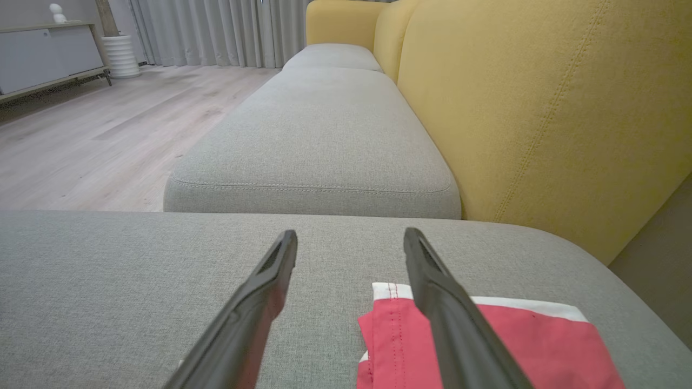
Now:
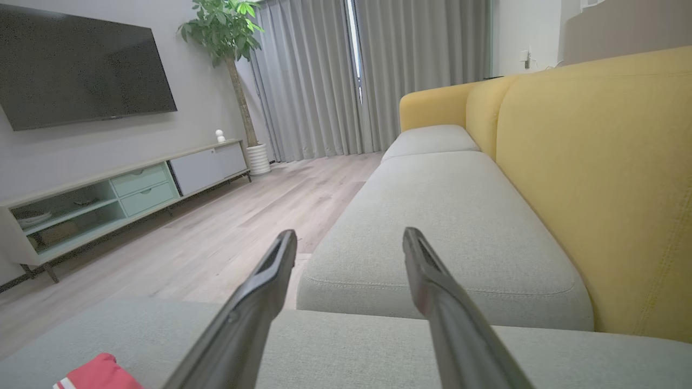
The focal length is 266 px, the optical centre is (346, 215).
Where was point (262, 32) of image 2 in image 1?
out of view
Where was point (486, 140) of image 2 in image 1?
[391, 63]
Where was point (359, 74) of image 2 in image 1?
out of view
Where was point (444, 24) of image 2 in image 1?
out of view
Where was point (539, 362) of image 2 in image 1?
hidden
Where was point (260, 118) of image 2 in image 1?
out of view
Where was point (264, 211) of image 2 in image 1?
[130, 122]
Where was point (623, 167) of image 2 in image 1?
[507, 70]
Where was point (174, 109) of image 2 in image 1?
out of view
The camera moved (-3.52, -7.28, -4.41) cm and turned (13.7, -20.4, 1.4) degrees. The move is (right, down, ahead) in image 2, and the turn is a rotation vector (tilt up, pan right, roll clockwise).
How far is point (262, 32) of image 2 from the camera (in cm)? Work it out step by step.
Same point in image 1: out of view, so can't triangulate
Estimated depth ≈ 338.7 cm
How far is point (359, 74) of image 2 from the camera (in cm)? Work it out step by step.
Same point in image 1: out of view, so can't triangulate
Estimated depth ≈ 330.0 cm
